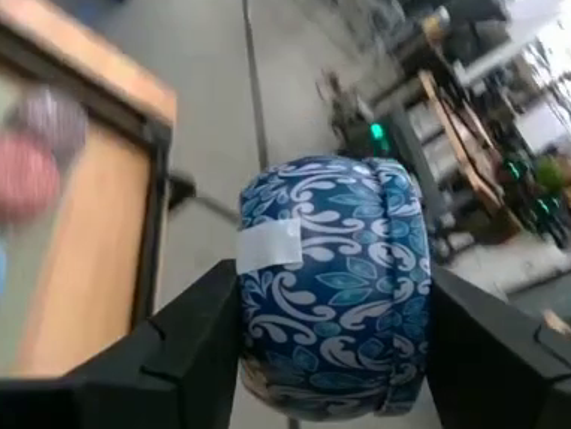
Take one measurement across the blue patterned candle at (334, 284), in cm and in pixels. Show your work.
Real size ≈ 5.5 cm
Opposite edges: (334, 156), (334, 420)
Size in pixels = 420 − 156 = 264 px
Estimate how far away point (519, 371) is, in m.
0.06
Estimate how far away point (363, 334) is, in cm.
9.0
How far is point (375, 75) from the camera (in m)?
5.57
